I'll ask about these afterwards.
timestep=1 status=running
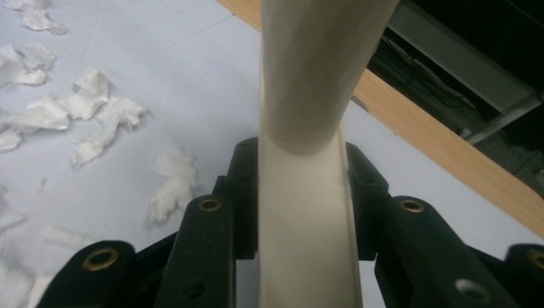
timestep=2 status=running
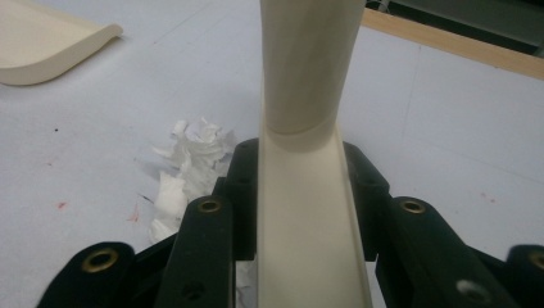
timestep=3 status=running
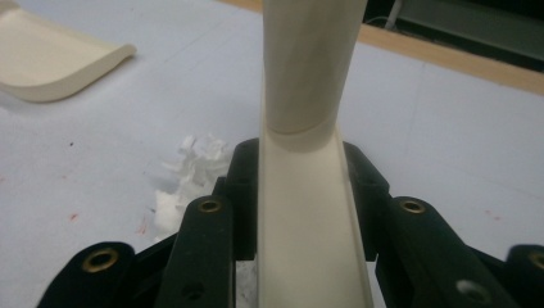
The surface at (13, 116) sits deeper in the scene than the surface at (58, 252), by 6.3cm.
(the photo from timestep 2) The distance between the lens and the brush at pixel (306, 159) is 9.0cm.
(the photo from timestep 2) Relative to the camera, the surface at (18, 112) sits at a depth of 20.0cm.
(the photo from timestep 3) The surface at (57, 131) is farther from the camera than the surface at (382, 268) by 13.8cm.
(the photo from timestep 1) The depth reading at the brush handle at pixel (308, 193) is 8.4cm.
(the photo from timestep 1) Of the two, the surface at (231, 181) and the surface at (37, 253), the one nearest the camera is the surface at (231, 181).
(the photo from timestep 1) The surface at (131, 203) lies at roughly 15.7cm from the camera.
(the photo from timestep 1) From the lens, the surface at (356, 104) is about 26.8cm away.
